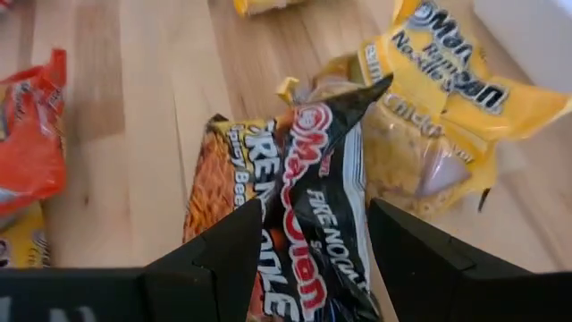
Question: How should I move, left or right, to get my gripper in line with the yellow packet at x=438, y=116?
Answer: right

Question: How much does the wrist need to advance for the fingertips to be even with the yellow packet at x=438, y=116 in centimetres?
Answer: 5.6

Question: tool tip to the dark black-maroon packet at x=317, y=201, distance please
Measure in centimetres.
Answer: 1.5

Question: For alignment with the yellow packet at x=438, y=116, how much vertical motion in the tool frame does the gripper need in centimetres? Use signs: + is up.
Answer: 2.5

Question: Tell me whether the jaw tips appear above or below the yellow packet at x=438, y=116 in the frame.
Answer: below

